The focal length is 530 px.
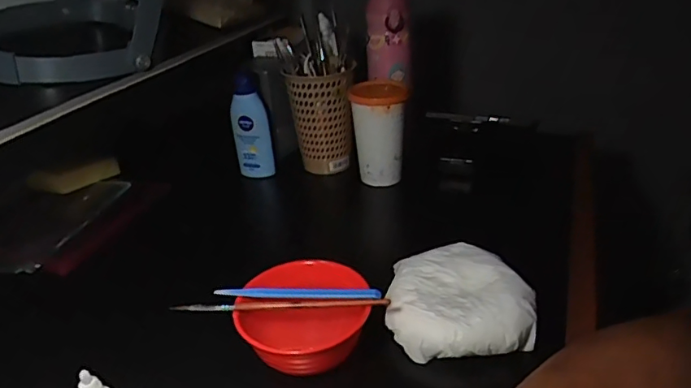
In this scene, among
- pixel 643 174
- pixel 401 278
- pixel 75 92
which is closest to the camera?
pixel 401 278

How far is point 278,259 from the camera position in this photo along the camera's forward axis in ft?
2.77

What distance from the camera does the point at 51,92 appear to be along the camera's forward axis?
22.66 inches

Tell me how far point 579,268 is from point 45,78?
0.87 meters

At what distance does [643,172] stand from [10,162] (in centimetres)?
94.5

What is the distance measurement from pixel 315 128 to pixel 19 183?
1.225 feet

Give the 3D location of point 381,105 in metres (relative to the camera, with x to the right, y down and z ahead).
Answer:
(0.044, -0.107, 0.640)

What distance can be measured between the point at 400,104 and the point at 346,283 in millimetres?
262

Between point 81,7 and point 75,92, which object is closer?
point 75,92

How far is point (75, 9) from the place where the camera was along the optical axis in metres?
0.67

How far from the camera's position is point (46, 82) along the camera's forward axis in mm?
568

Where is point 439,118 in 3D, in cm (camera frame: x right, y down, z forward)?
(13.3, -10.6, 75.1)

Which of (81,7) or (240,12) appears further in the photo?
(240,12)

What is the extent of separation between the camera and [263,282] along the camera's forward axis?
481mm

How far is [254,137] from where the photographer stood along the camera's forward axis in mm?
720

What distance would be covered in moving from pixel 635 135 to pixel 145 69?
2.522 feet

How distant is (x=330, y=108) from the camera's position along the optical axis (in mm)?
690

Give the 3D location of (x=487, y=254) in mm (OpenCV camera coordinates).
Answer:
(127, 54, 476)

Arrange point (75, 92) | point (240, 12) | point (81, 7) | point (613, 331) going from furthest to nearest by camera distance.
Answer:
point (240, 12) → point (81, 7) → point (75, 92) → point (613, 331)

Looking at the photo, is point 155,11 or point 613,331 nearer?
point 613,331

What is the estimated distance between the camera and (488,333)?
0.41 metres

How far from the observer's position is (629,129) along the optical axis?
0.88m

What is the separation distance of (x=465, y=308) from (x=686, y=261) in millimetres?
721
